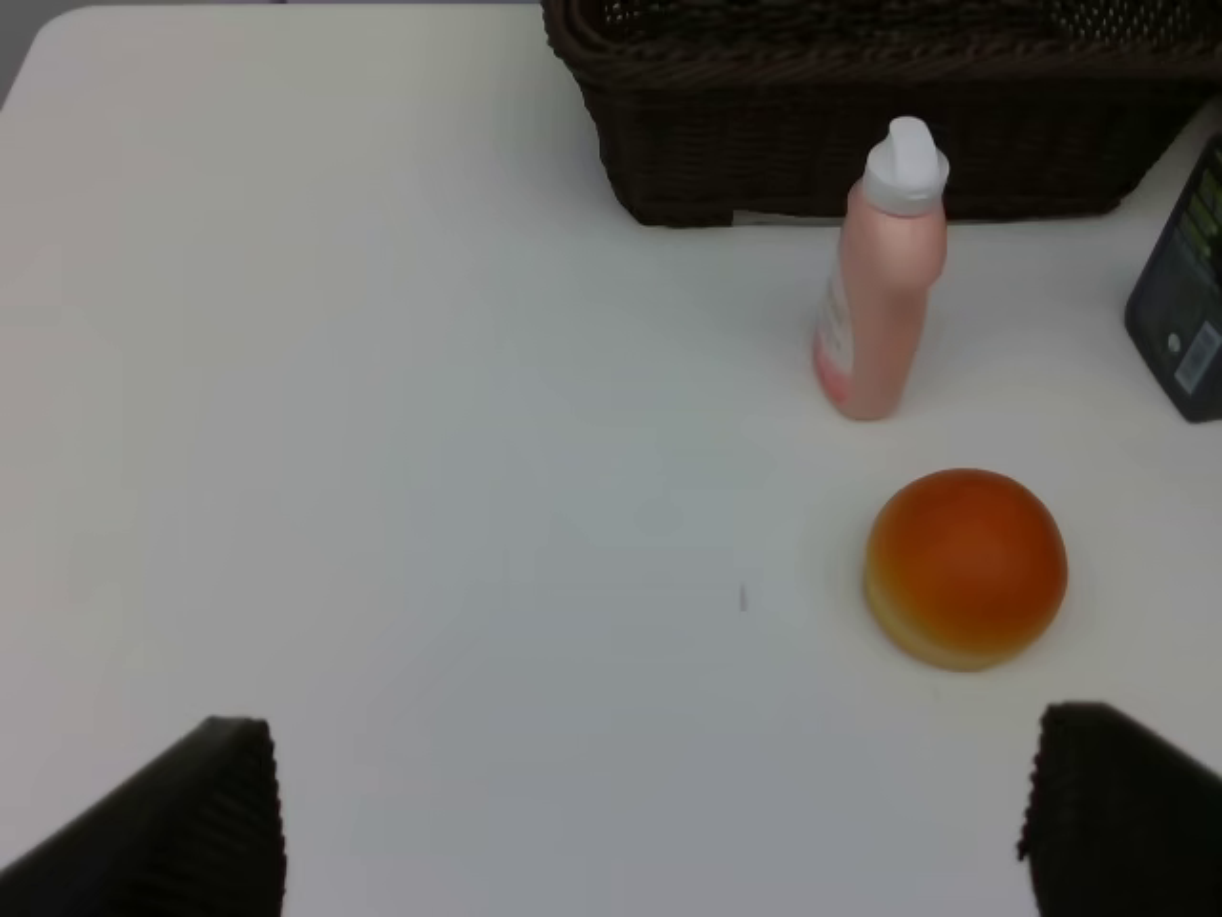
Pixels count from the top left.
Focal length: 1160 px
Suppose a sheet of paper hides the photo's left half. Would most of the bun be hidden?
no

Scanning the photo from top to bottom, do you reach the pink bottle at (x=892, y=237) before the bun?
yes

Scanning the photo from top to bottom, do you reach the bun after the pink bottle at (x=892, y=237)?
yes

